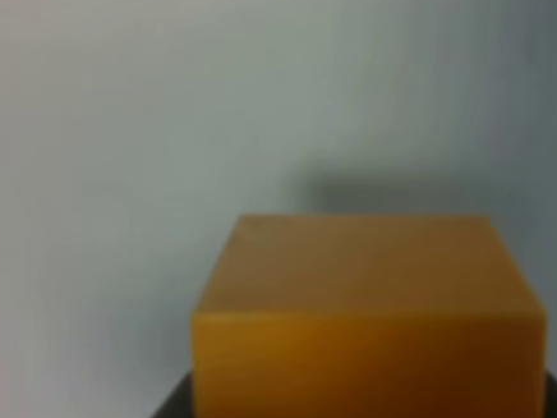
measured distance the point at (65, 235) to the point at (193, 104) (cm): 4.0
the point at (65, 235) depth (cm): 16.6
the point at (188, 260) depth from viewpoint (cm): 16.8
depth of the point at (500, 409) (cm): 9.5
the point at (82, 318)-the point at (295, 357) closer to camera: point at (295, 357)
